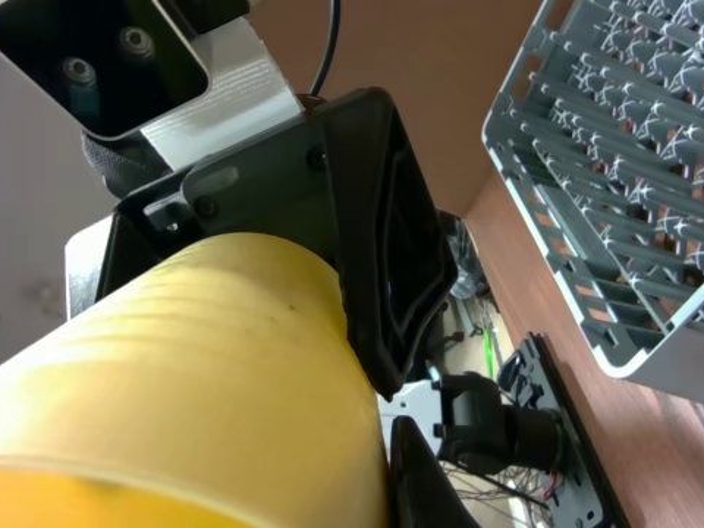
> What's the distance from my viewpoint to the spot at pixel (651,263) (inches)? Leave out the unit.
16.4
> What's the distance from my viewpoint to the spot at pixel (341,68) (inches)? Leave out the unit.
30.3
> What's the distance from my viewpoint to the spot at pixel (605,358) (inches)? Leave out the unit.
14.0
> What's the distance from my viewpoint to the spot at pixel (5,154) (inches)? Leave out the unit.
85.9
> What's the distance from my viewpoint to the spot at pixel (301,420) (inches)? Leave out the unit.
2.5
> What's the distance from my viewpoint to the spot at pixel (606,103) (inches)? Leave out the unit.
21.3
